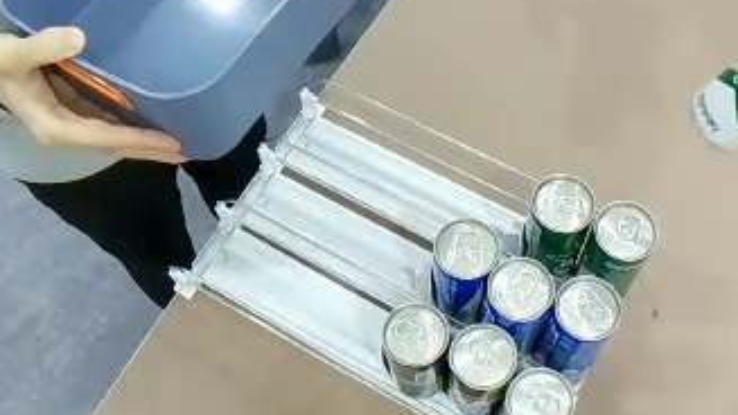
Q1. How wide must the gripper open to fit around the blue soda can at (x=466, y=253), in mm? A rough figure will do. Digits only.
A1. 43

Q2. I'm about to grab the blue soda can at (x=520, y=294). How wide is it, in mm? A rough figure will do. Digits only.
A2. 51

